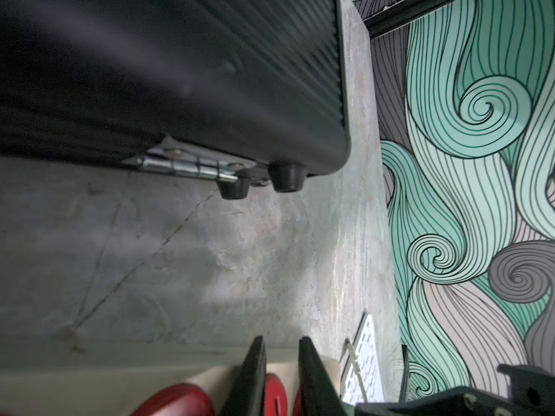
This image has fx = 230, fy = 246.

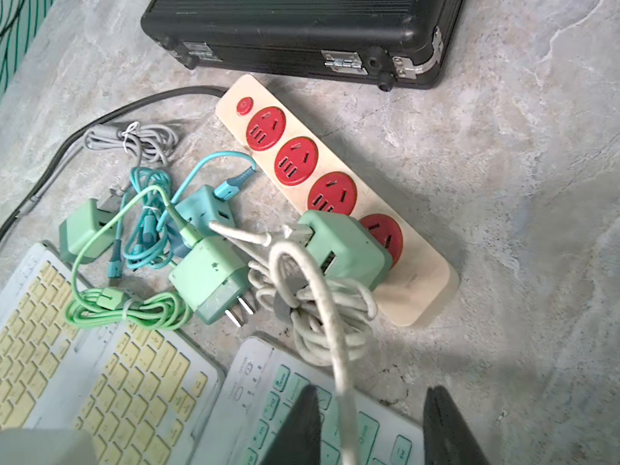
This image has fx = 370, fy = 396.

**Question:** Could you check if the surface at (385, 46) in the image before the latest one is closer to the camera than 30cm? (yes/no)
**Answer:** no

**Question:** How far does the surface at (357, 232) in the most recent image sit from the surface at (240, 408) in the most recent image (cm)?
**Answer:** 14.8cm

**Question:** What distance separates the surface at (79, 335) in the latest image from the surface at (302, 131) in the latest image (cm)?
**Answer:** 26.8cm

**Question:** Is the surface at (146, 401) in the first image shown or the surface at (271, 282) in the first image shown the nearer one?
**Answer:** the surface at (146, 401) in the first image shown

